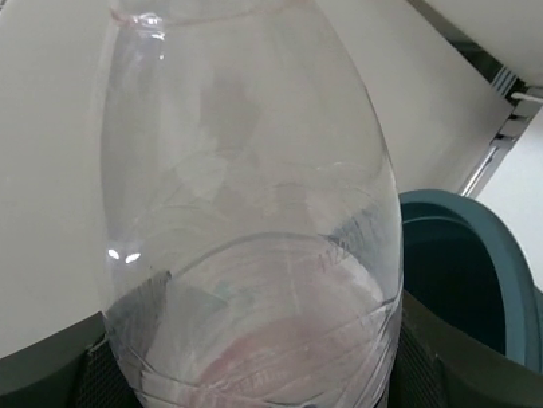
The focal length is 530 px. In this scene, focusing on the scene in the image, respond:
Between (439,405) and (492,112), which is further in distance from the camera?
(492,112)

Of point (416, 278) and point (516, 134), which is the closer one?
point (416, 278)

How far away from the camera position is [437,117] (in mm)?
695

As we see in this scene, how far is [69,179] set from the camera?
589 millimetres

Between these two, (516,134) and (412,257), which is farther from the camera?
(516,134)

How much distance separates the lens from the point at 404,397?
0.344 ft

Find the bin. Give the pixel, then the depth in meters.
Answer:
(471, 274), 0.323 meters

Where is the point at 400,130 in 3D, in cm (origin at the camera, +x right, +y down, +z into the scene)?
(16.9, -9.5, 68.5)

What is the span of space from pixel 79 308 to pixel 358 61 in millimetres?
449

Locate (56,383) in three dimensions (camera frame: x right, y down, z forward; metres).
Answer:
(-0.032, 0.027, 0.079)

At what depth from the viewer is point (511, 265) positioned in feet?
0.74

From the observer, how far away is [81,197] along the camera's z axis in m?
0.59

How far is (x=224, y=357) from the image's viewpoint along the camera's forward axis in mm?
90

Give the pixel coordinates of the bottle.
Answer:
(243, 234)

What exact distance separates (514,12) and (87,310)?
1.874 ft

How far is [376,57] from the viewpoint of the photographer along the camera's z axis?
64.6cm

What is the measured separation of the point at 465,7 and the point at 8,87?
0.48m

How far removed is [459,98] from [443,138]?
0.06 meters

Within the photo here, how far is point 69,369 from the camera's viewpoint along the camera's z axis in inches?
3.30
